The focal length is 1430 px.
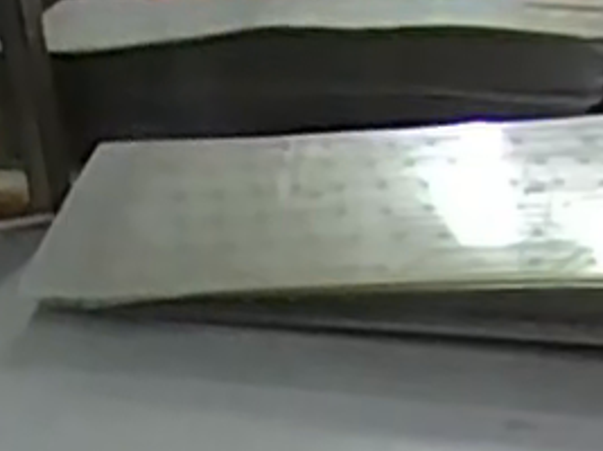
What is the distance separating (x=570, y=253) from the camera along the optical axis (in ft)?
1.86

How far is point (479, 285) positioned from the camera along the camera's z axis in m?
0.57

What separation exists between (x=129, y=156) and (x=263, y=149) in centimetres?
6.9

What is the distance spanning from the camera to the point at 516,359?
579 millimetres

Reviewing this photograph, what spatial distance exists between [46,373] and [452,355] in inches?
6.92

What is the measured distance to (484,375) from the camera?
578 mm

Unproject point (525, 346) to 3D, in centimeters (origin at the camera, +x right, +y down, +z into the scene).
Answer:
(9.0, 4.9, 58.0)

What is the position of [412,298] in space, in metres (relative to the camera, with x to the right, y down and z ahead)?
(0.045, 0.030, 0.581)

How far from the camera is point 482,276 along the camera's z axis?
564mm

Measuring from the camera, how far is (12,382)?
2.011 ft

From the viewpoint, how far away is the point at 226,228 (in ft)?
2.06

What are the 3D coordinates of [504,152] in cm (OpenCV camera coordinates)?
(9.0, -3.2, 63.7)

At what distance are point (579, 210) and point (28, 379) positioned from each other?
0.24m

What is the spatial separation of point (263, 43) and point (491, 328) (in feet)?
0.91

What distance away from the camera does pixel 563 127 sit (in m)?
0.65

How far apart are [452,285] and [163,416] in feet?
0.42

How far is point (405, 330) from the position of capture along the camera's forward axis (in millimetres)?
596
